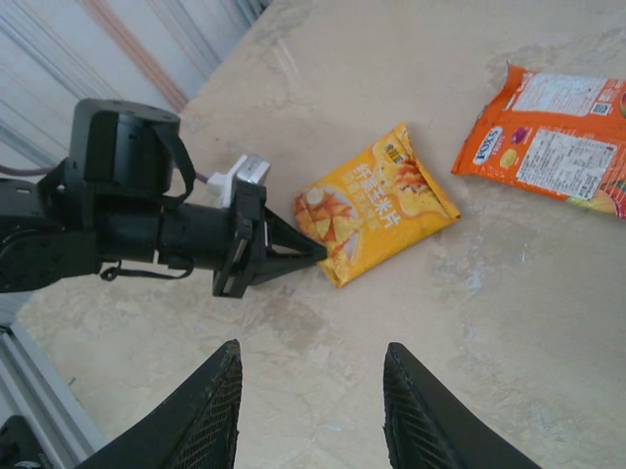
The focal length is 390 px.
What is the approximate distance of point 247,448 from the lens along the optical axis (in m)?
0.327

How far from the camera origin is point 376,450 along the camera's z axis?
0.289m

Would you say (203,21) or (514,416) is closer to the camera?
(514,416)

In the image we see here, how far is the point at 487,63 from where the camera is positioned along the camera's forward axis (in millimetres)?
435

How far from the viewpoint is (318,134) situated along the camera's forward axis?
0.489 m

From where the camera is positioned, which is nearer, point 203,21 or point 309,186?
point 309,186

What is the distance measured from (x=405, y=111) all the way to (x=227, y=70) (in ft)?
1.170

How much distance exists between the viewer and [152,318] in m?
0.445

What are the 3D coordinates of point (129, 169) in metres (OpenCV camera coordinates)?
(-0.130, -0.045, 0.275)

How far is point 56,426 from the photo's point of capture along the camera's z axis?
430 mm

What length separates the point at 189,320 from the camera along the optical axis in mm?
422

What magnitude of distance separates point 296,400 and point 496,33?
0.462 meters

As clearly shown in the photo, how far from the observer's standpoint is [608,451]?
23.9cm

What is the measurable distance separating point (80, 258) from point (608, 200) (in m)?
0.403

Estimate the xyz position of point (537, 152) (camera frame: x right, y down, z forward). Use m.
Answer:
(0.196, -0.069, 0.331)

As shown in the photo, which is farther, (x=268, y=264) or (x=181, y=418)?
(x=268, y=264)

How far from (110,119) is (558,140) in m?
0.354

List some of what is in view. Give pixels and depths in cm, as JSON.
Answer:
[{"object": "yellow-orange packet", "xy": [377, 205], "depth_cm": 37.4}, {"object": "orange-red packet", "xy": [553, 147], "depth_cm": 32.6}]
